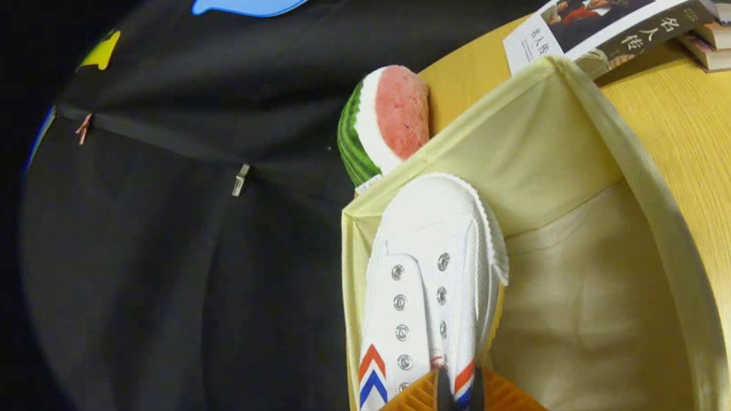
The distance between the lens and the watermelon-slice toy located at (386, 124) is 43.8 cm.
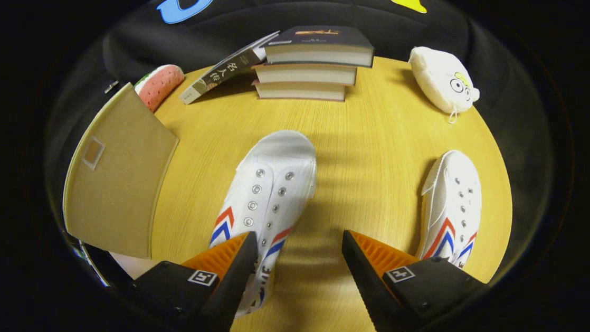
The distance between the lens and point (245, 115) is 30.8 cm.
